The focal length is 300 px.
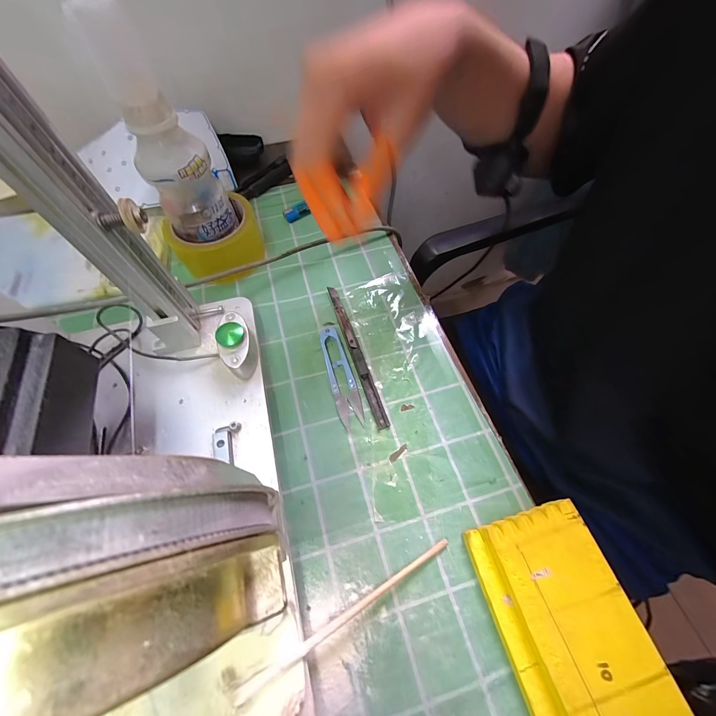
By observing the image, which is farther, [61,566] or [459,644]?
[459,644]

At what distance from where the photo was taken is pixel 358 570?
22.2cm

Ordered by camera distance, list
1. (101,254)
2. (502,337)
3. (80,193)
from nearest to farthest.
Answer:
(80,193), (101,254), (502,337)

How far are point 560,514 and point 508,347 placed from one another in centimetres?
19.8

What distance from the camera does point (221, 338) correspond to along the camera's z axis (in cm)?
25.4

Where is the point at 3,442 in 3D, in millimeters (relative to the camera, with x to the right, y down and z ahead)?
(-174, 41, 149)

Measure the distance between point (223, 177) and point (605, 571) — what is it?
560 millimetres

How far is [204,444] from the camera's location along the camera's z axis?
245 millimetres

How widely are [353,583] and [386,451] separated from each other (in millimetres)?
96

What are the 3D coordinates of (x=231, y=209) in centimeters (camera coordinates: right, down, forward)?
(-13.6, -15.9, 32.5)

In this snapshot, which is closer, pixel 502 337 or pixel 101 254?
pixel 101 254

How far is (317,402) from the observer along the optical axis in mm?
282

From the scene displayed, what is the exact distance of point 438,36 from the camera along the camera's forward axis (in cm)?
19.9

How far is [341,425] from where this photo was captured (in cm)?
27.1

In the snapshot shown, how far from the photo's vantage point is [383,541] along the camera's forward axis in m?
0.23

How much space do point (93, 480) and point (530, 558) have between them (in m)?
0.24

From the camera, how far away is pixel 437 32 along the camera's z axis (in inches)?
7.82

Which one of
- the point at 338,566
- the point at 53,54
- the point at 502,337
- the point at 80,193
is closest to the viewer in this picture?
the point at 80,193

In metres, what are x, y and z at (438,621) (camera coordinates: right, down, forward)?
(0.055, 0.181, 0.208)

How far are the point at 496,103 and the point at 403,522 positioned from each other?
0.35 meters

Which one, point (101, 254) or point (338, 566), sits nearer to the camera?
point (101, 254)

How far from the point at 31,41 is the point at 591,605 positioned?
84.2cm

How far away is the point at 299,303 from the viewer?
0.34m
